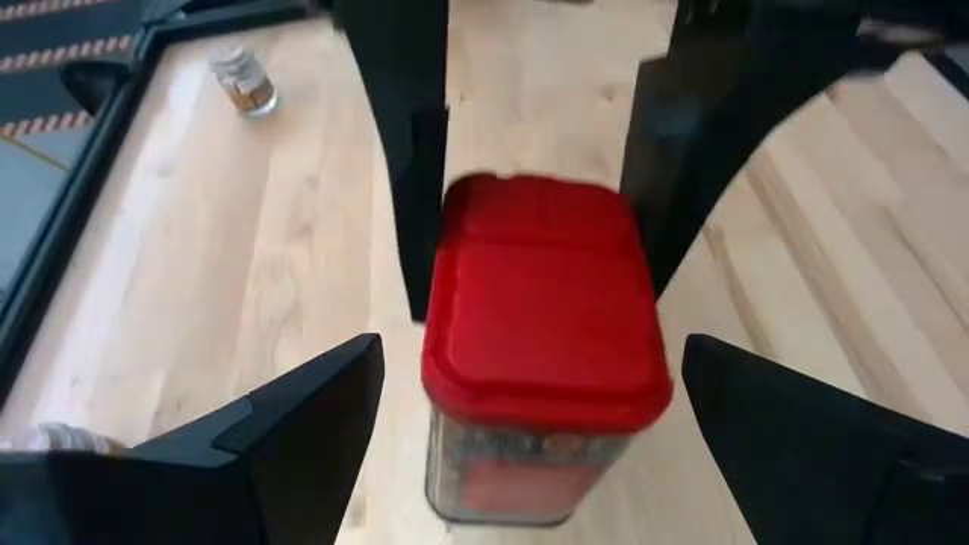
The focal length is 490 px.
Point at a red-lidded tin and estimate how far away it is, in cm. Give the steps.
Location: (547, 376)
Edges: (424, 349), (662, 349)
Span in the image = 662 - 424 = 238 px
True span: about 4.4 cm
Depth = focal length * true span / span in the image = 490 * 4.4 / 238 = 9.1 cm
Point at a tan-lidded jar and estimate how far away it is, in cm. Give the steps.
Location: (244, 80)
Edges: (227, 91), (262, 68)
Span in the image = sqrt((262 - 227)^2 + (91 - 68)^2) = 42 px
True span: about 3.9 cm
Depth = focal length * true span / span in the image = 490 * 3.9 / 42 = 45.5 cm
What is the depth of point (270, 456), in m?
0.062
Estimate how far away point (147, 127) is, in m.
0.481
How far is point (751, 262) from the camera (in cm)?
31.8
